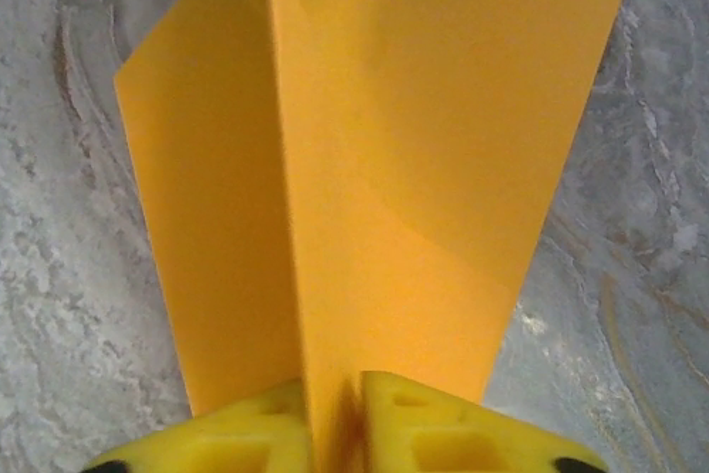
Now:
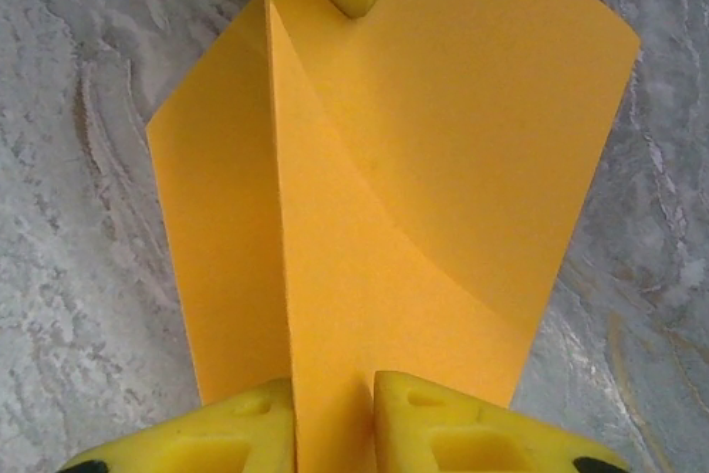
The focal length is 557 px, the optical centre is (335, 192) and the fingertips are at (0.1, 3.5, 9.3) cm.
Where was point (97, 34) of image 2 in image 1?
out of view
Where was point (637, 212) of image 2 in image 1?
[631, 176]
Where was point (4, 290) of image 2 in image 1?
out of view
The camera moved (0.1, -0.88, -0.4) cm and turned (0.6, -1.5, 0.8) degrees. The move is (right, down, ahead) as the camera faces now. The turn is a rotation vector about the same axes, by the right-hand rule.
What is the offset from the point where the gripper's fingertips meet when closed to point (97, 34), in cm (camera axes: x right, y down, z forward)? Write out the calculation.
In image 1: out of view, so can't triangulate
Depth by eye ~ 13.1 cm
Right of the camera = (x - centre x) * depth / focal length = (97 - 335) * 13.1 / 557 = -5.6 cm
Down from the camera = (y - centre y) * depth / focal length = (34 - 192) * 13.1 / 557 = -3.7 cm
From the fingertips = (right, down, depth) - fingertips = (-5.6, -3.7, 13.1) - (0.1, 3.5, 9.3) = (-5.7, -7.2, 3.8) cm
Would the fingertips close on that exact spot? no
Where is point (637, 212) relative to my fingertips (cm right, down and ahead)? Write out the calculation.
In image 1: (631, 176)
Lens distortion: small
Corrected for the turn = (631, 176) rotated by (-0.6, 1.5, -0.8) degrees = (650, 177)
Disparity in y = 177 - 212 = -35 px
Pixels from centre = 177 - 192 = -15 px
Depth = (focal length * move down - pixels from centre * move ahead) / disparity = (557 * (-0.88) - (-15) * (-0.4)) / (-35) = (-490.16 - 6) / (-35) = -496.16 / (-35) = 14.2 cm
Right of the camera = (x - centre x) * depth / focal length = (637 - 335) * 14.2 / 557 = 7.7 cm
Down from the camera = (y - centre y) * depth / focal length = (212 - 192) * 14.2 / 557 = 0.5 cm
From the fingertips = (right, down, depth) - fingertips = (7.7, 0.5, 14.2) - (0.1, 3.5, 9.3) = (7.6, -3.0, 4.9) cm
Would the fingertips close on that exact spot? no
